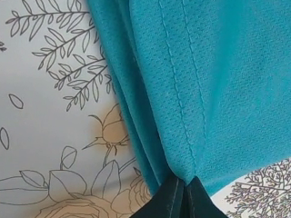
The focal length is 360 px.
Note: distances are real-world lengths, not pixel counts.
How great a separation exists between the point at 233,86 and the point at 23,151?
0.087 meters

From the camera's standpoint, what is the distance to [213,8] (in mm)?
128

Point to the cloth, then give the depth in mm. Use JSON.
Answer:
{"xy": [284, 34], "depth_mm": 146}

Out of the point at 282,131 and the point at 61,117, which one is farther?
the point at 282,131

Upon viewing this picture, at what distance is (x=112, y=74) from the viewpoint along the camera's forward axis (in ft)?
0.445

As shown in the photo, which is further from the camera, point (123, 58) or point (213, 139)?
point (213, 139)

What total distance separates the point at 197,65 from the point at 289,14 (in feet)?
0.152

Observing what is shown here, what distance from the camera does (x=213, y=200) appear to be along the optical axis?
178 millimetres

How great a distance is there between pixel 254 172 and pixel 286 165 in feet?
0.064

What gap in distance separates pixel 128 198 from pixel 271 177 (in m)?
0.078

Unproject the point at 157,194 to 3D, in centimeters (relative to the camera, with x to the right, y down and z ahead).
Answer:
(0.4, 2.8, 11.4)

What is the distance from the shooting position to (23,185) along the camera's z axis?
0.475 feet

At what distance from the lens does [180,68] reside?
12.9 centimetres

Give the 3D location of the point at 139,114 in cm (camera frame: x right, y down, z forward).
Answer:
(-0.2, 0.2, 13.8)

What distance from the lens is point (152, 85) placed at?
12.7 centimetres

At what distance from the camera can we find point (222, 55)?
13.8 centimetres

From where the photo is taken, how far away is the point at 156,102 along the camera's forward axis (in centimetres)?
12.9
